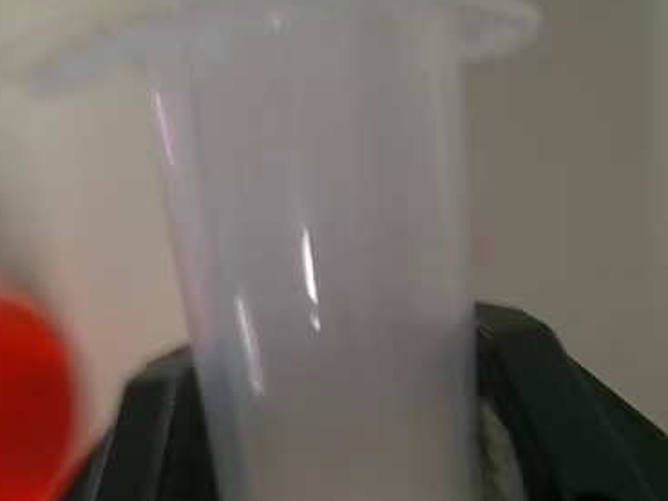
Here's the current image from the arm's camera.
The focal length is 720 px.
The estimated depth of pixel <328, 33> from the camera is 7.2 cm.
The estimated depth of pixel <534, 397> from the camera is 6.8 cm.
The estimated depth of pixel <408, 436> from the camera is 7.6 cm.
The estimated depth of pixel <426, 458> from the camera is 7.7 cm.
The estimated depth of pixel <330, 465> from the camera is 7.5 cm.
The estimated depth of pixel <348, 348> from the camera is 7.4 cm.
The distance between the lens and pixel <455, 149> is 8.4 cm.
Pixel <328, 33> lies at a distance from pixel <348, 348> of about 3.1 cm.
